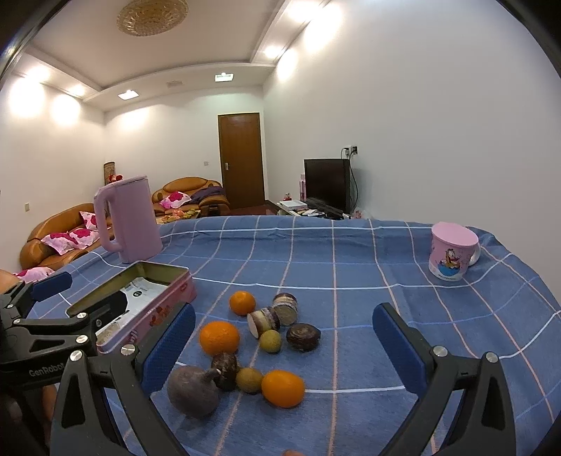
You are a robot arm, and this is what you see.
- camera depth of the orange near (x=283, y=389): 0.15 m
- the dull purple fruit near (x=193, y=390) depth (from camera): 0.13 m
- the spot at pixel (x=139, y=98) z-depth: 2.99 m
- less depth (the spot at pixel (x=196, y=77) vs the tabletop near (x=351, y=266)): the tabletop near (x=351, y=266)
